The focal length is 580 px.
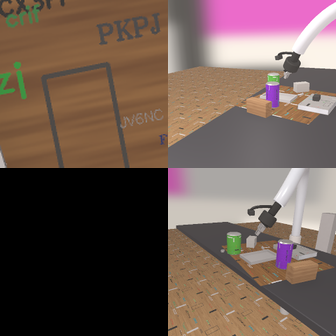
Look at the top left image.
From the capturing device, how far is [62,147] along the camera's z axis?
210mm

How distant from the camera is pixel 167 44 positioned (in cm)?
21.4

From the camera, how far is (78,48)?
21.0cm

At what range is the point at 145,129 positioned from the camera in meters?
0.21

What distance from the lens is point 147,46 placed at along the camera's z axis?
21.3cm
